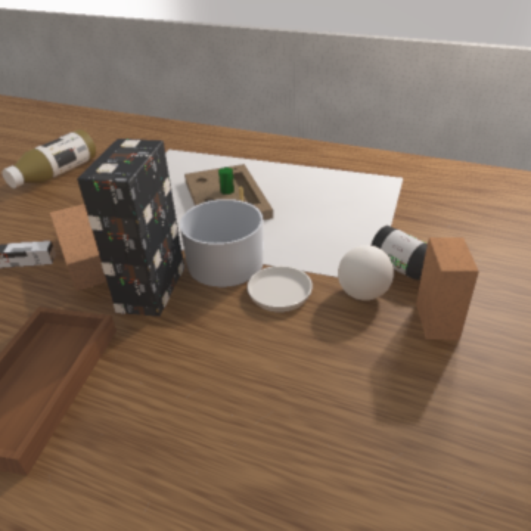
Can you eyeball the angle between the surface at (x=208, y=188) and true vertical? 87 degrees
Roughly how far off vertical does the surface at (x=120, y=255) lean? 0 degrees
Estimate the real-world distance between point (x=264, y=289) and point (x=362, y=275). 4.6 inches
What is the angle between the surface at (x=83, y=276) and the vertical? 0 degrees
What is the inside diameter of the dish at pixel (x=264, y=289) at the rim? 2.7 inches
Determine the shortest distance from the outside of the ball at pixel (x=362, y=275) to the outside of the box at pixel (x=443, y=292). 1.1 inches
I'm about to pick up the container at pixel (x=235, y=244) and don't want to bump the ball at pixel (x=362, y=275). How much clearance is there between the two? 3.7 inches
